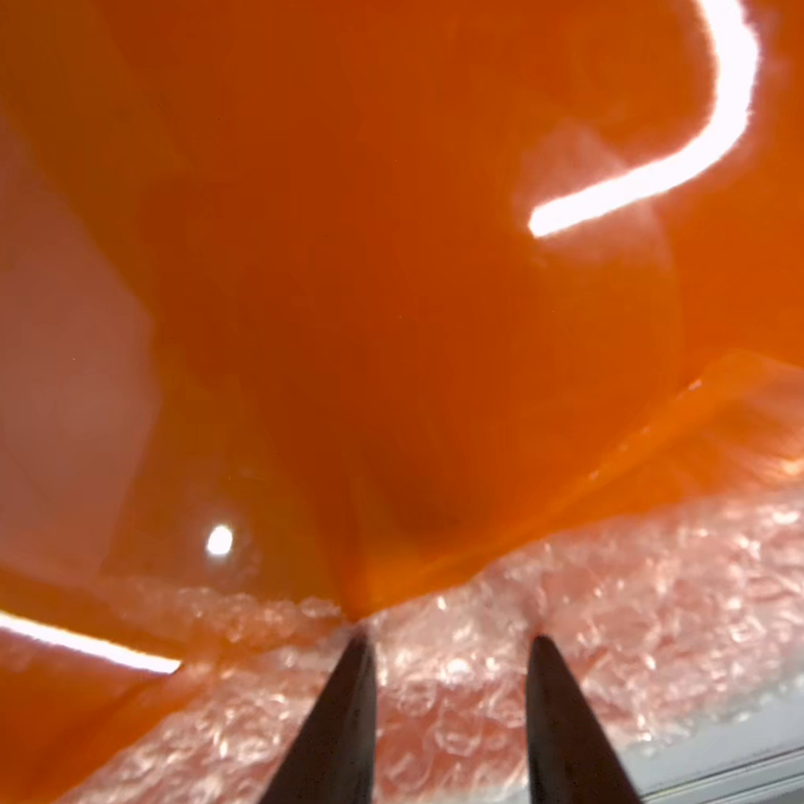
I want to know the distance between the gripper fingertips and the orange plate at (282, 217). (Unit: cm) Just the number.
7.7
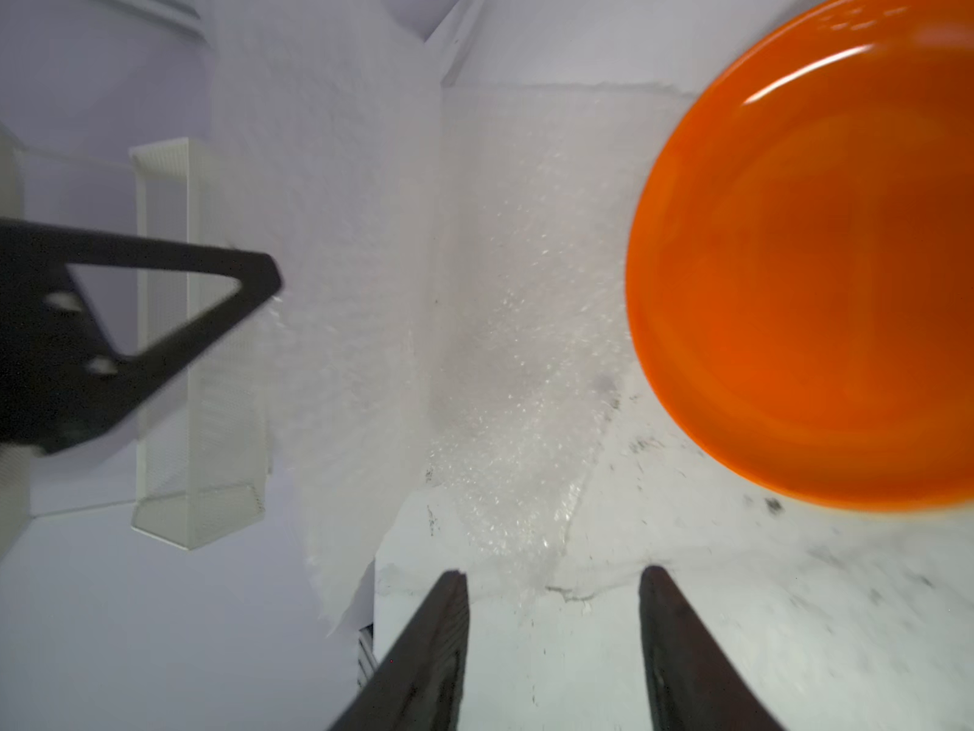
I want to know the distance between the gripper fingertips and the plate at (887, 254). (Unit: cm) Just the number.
14.2
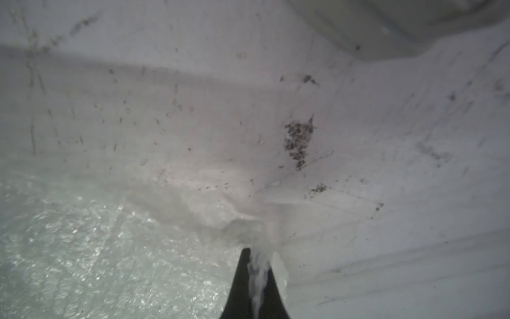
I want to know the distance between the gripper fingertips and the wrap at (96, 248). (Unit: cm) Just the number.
11.6
